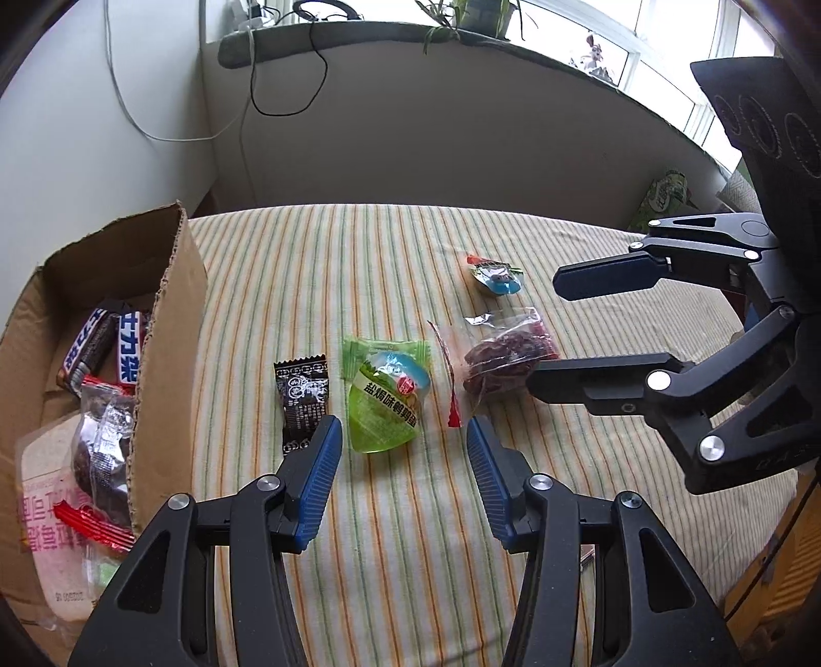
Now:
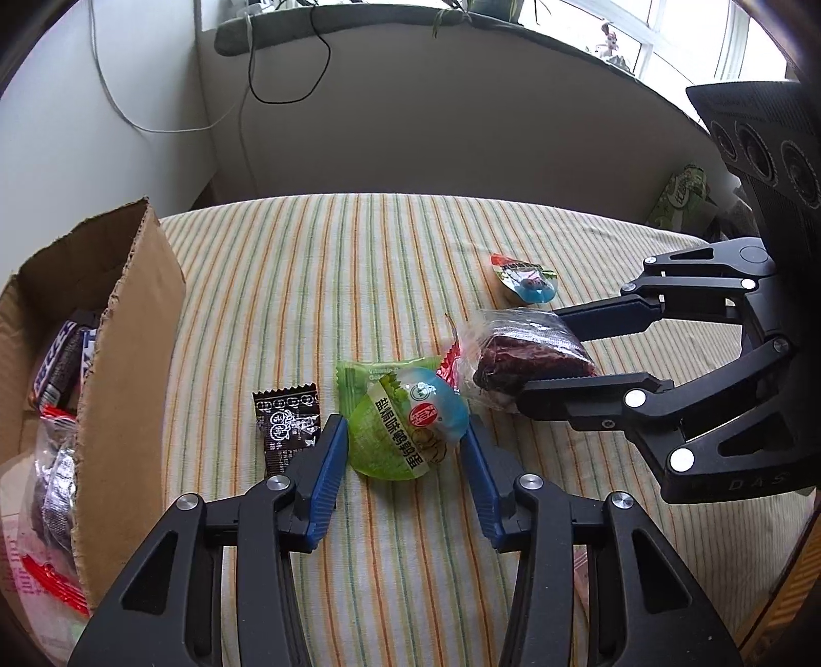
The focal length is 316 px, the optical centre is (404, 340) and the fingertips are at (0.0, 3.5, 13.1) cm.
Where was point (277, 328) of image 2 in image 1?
[291, 313]
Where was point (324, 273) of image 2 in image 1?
[328, 270]
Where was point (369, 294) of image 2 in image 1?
[366, 287]
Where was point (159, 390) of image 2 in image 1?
[189, 364]
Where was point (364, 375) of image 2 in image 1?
[365, 348]
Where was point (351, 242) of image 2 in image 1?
[350, 245]
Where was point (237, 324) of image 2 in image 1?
[256, 311]
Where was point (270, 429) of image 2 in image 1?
[288, 390]
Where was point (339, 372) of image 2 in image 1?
[345, 343]
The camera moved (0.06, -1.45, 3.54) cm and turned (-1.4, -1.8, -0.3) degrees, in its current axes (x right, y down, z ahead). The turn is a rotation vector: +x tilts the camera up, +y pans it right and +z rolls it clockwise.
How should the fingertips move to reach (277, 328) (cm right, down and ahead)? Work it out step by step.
Match in image 1: (291, 313)
Lens distortion: small
Corrected for the turn = (291, 313) rotated by (1.4, 1.8, 0.3) degrees = (302, 305)
Shift in x = 302 - 277 = 25 px
Pixels from centre = 302 - 404 = -102 px
Depth = (focal length × move right - pixels from centre × move ahead) / shift = (316 × 0.06 - (-102) × 3.54) / 25 = (18.96 - (-361.08)) / 25 = 380.04 / 25 = 15.2 cm
Right of the camera ≈ -6.5 cm
Down from the camera ≈ -0.6 cm
Offset = (right, down, depth) - fingertips = (-6.5, -0.6, 15.2) - (0.0, 3.5, 13.1) = (-6.5, -4.1, 2.1) cm
Is that point where the fingertips would close? no
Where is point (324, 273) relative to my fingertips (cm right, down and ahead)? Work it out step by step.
Match in image 1: (328, 270)
Lens distortion: small
Corrected for the turn = (328, 270) rotated by (1.4, 1.8, 0.3) degrees = (338, 262)
Shift in x = 338 - 324 = 14 px
Pixels from centre = 338 - 404 = -66 px
Depth = (focal length × move right - pixels from centre × move ahead) / shift = (316 × 0.06 - (-66) × 3.54) / 14 = (18.96 - (-233.64)) / 14 = 252.6 / 14 = 18.0 cm
Right of the camera ≈ -4.8 cm
Down from the camera ≈ -4.0 cm
Offset = (right, down, depth) - fingertips = (-4.8, -4.0, 18.0) - (0.0, 3.5, 13.1) = (-4.8, -7.5, 4.9) cm
Is that point where the fingertips would close? no
